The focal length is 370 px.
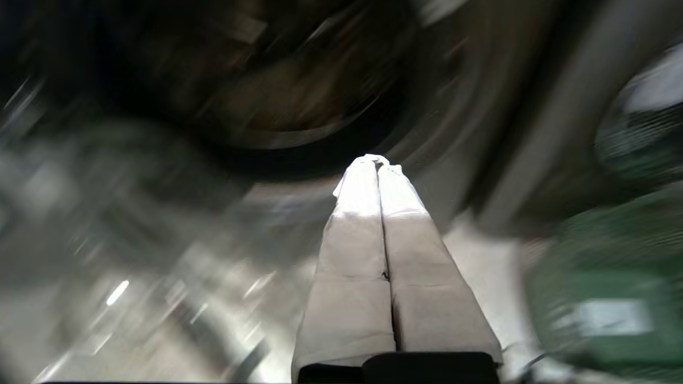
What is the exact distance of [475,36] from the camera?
1.350 ft

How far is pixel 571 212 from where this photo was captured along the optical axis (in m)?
0.76

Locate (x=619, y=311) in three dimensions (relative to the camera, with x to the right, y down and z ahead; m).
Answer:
(0.626, 0.270, 0.838)

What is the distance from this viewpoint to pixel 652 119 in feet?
1.68

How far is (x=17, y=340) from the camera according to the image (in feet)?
1.90

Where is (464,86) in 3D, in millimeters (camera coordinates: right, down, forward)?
(156, -134, 473)

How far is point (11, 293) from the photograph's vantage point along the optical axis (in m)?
0.52

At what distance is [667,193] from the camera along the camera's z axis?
2.073 feet

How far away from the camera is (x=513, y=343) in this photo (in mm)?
841

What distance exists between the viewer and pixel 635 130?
0.53 metres

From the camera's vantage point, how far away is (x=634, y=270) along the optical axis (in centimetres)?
86.8
